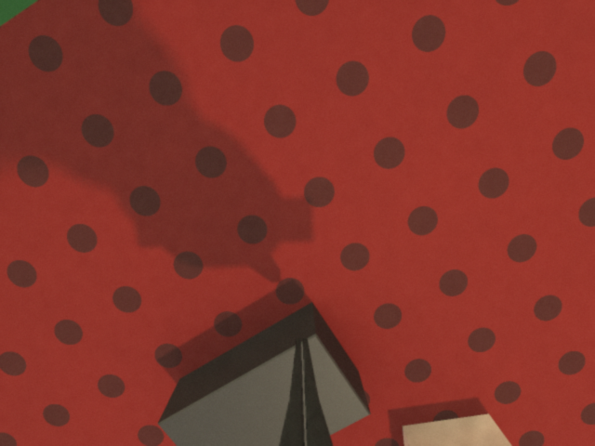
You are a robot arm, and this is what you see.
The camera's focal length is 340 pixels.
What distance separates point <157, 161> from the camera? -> 18.7 centimetres
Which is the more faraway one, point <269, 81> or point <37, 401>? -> point <37, 401>
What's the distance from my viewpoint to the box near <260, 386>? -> 17.6 centimetres
